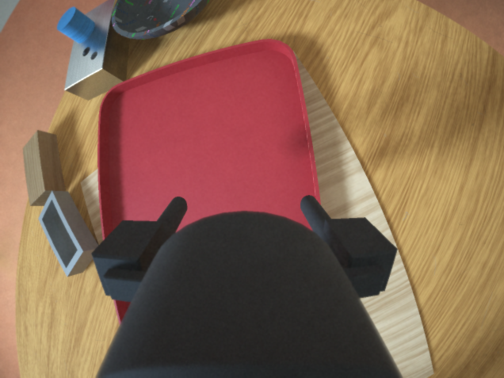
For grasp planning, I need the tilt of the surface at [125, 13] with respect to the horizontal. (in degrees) 58°.
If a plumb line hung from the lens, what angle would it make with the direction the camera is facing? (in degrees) 13°.
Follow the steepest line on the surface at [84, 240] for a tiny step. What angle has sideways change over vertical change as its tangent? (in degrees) 0°.
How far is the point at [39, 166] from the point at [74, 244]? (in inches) 4 inches.
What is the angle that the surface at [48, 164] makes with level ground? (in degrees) 90°.
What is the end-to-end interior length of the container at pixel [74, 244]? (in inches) 3 inches.
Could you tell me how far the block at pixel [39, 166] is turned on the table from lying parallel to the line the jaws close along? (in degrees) 66°.
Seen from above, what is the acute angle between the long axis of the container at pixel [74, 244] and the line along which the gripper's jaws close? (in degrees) 47°.
